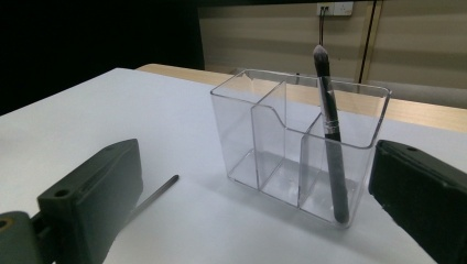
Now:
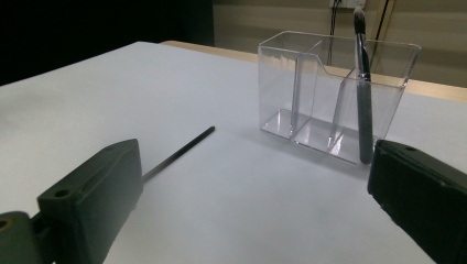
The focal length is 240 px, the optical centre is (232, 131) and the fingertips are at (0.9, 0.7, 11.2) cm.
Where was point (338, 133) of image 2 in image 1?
[310, 184]
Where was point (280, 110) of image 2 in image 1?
[248, 153]
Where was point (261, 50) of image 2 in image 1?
[213, 98]
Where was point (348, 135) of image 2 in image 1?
[322, 181]
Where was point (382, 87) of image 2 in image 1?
[346, 147]
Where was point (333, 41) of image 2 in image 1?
[298, 79]
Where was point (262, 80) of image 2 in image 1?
[221, 127]
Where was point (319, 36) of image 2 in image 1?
[284, 76]
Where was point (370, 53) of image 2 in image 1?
[338, 94]
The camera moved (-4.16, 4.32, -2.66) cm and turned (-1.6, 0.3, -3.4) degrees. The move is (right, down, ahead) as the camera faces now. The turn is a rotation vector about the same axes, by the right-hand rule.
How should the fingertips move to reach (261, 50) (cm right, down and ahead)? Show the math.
Same point in image 1: (213, 98)
Lens distortion: small
With the camera's turn undone = (213, 98) rotated by (1.6, -0.3, 3.4) degrees = (214, 90)
Disparity in x = 214 - 261 = -47 px
Pixels from centre = 214 - 232 = -18 px
Depth = (focal length · move right - pixels from centre · move ahead) / disparity = (240 · (-4.16) - (-18) · (-2.66)) / (-47) = (-998.4 - 47.88) / (-47) = -1046.28 / (-47) = 22.3 cm
Right of the camera = (x - centre x) · depth / focal length = (261 - 232) · 22.3 / 240 = 2.7 cm
Down from the camera = (y - centre y) · depth / focal length = (50 - 131) · 22.3 / 240 = -7.5 cm
Offset = (right, down, depth) - fingertips = (2.7, -7.5, 22.3) - (0.9, 0.7, 11.2) = (1.8, -8.2, 11.1) cm
Would closing now pinch that exact spot? no
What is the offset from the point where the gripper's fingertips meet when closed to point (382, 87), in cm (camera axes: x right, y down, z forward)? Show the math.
Same point in image 1: (346, 147)
Lens distortion: small
With the camera's turn undone = (346, 147) rotated by (1.6, -0.3, 3.4) degrees = (343, 147)
Disparity in y = 147 - 87 = 60 px
Pixels from centre = 147 - 131 = 16 px
Depth = (focal length · move down - pixels from centre · move ahead) / disparity = (240 · 4.32 - 16 · (-2.66)) / 60 = (1036.8 - (-42.56)) / 60 = 1079.36 / 60 = 18.0 cm
Right of the camera = (x - centre x) · depth / focal length = (382 - 232) · 18.0 / 240 = 11.2 cm
Down from the camera = (y - centre y) · depth / focal length = (87 - 131) · 18.0 / 240 = -3.3 cm
Offset = (right, down, depth) - fingertips = (11.2, -3.3, 18.0) - (0.9, 0.7, 11.2) = (10.3, -4.0, 6.8) cm
Would closing now pinch that exact spot? no
